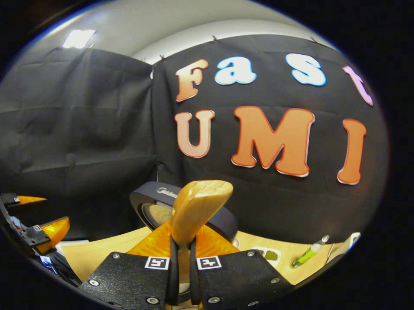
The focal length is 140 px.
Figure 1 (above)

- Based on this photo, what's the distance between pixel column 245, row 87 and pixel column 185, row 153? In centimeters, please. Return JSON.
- {"result_cm": 54.4}
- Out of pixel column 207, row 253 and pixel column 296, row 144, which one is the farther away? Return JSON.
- {"result": "pixel column 296, row 144"}
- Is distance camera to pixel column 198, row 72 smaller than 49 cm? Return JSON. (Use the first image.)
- {"result": false}
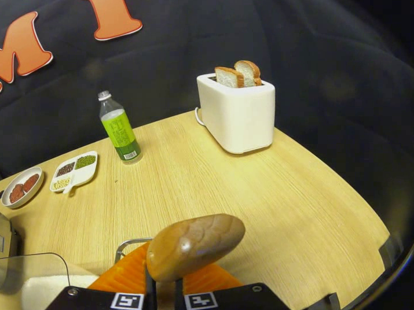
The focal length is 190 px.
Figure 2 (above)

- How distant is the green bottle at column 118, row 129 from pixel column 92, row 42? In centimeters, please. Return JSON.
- {"result_cm": 38.5}
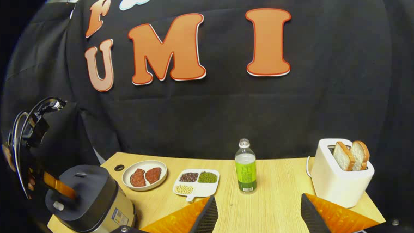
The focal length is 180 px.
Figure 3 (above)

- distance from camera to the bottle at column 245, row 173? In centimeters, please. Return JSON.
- {"result_cm": 48.1}
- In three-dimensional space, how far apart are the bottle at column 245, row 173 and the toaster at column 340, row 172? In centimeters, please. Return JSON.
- {"result_cm": 27.0}
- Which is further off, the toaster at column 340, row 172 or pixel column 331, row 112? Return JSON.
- {"result": "pixel column 331, row 112"}
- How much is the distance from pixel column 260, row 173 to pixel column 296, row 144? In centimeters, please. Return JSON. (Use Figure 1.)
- {"result_cm": 22.3}
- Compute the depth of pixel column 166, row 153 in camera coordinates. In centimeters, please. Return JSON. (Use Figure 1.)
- {"result_cm": 93.0}
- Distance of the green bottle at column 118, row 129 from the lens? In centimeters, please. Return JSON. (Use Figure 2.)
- {"result_cm": 38.7}
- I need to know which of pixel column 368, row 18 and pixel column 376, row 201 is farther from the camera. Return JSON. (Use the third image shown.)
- {"result": "pixel column 376, row 201"}
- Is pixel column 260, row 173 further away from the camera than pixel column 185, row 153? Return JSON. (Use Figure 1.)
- {"result": false}
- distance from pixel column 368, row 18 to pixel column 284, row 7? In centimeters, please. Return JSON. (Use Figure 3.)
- {"result_cm": 39.5}
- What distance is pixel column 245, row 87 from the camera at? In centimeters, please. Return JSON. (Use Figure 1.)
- {"result_cm": 58.0}
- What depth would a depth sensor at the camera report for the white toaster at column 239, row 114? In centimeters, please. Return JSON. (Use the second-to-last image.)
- {"result_cm": 34.2}
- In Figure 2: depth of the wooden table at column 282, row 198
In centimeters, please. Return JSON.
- {"result_cm": 30.2}
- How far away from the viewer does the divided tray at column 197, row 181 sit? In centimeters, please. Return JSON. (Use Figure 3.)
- {"result_cm": 60.3}
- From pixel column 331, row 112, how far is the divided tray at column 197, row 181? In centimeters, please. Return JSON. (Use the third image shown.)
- {"result_cm": 61.8}
